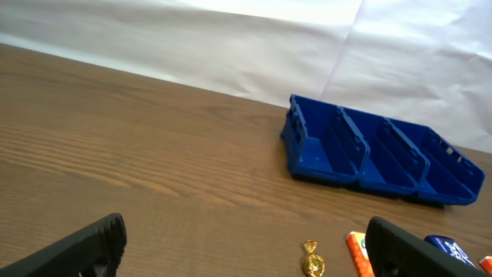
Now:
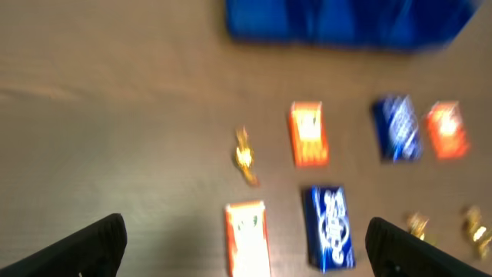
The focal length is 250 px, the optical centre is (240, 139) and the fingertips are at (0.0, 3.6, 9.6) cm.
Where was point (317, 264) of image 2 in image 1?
out of view
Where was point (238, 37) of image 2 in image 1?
[299, 172]
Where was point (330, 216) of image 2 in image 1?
out of view
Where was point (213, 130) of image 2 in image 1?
[282, 238]
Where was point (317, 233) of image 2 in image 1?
out of view
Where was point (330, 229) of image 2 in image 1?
out of view
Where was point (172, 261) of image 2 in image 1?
out of view
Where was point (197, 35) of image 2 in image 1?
[265, 170]
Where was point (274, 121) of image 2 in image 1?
[336, 240]
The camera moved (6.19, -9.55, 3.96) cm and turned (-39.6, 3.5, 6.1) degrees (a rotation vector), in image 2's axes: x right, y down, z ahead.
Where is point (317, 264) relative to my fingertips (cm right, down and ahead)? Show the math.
Same point in image 1: out of view, so can't triangulate
Depth ~ 23.9 cm
Right of the camera ~ 7.5 cm
Down from the camera ~ 12.1 cm
From the fingertips = (right, down, depth) - fingertips = (7.5, 12.1, 23.9) - (0.0, 3.6, 9.6) = (7.5, 8.5, 14.3) cm
Between the fingers? no
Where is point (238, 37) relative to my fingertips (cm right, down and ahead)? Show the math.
Same point in image 1: (299, 172)
Lens distortion: small
Corrected for the turn = (299, 172) rotated by (39.6, -3.5, -6.1) degrees = (285, -24)
Shift in y = -24 - 37 = -61 px
Pixels from centre = -24 - 139 = -163 px
Depth = (focal length * move down - pixels from centre * move ahead) / shift = (250 * (-9.55) - (-163) * 3.96) / (-61) = (-2387.5 - (-645.48)) / (-61) = -1742.02 / (-61) = 28.6 cm
Right of the camera = (x - centre x) * depth / focal length = (238 - 240) * 28.6 / 250 = -0.2 cm
Down from the camera = (y - centre y) * depth / focal length = (37 - 139) * 28.6 / 250 = -11.7 cm
From the fingertips = (right, down, depth) - fingertips = (-0.2, -11.7, 28.6) - (0.0, 3.6, 9.6) = (-0.2, -15.3, 19.0) cm
Between the fingers? no
